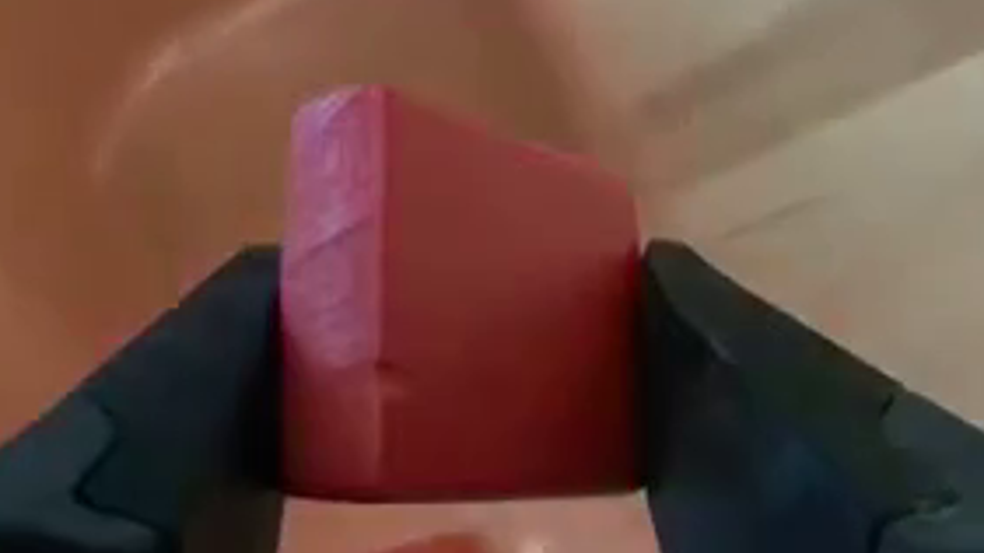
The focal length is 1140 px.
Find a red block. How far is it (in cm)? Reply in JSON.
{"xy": [460, 232], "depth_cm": 8.9}
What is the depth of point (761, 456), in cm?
7.4
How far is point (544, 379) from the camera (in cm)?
9.1
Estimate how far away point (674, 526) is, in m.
0.088
